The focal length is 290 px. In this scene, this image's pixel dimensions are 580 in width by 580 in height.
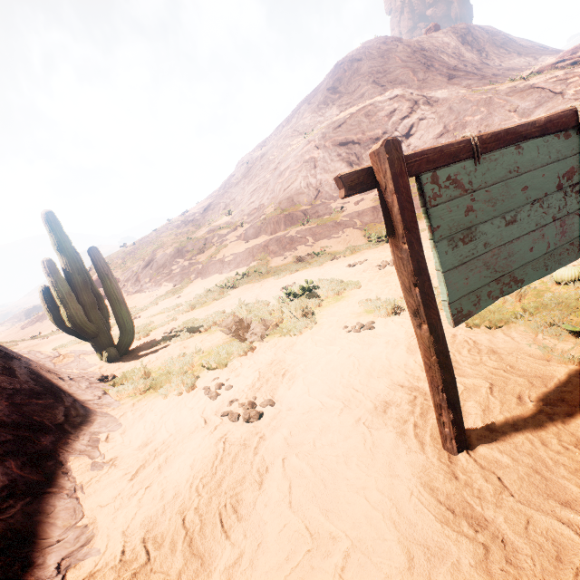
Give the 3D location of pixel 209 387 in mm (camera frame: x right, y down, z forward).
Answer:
(-1186, 1441, 4289)

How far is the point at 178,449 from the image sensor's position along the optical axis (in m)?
3.13

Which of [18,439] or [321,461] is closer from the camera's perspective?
[321,461]

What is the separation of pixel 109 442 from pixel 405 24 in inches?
3855

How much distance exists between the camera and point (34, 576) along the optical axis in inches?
77.6

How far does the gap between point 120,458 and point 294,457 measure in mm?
2249

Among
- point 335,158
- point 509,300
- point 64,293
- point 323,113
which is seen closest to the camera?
point 509,300

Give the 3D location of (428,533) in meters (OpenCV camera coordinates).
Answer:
(0.81, 1.42, 1.70)

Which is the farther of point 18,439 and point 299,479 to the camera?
point 18,439

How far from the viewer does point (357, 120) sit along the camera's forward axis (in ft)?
82.5

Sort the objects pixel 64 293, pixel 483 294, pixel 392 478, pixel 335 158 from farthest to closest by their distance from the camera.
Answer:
pixel 335 158
pixel 64 293
pixel 483 294
pixel 392 478

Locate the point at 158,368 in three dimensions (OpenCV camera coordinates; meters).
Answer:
(-2.71, 1.61, 5.95)

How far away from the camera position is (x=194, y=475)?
2691 millimetres

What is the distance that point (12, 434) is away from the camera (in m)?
3.17

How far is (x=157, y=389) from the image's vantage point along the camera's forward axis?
4812 millimetres

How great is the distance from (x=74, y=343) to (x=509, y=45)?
279ft

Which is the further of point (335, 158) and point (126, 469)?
point (335, 158)

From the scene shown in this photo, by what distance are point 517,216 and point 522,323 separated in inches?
73.3

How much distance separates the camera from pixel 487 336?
3531mm

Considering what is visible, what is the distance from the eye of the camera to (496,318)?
3.71 meters

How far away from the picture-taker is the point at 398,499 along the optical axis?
1.92m

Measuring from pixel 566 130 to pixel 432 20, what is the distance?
3807 inches

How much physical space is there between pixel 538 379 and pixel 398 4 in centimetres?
9857
